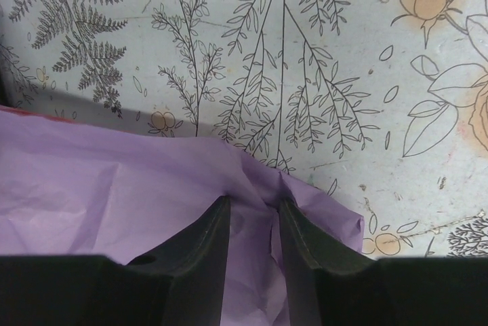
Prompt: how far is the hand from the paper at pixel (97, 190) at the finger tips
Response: about 4.0in

